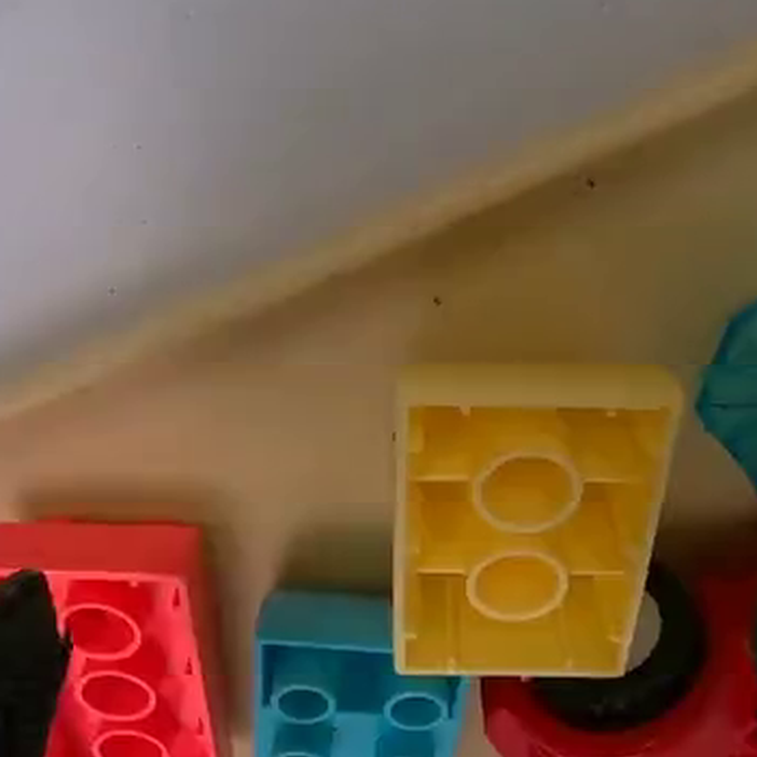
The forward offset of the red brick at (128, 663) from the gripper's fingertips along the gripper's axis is 1.0 in.
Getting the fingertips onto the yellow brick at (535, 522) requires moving 0.6 in right, 0.1 in up and 0.5 in forward.
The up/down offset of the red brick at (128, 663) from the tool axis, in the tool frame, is 1.6 in down.
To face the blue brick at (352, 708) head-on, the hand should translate 0.3 in left and 1.5 in down.
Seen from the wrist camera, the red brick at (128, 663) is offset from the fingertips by 1.8 in left.
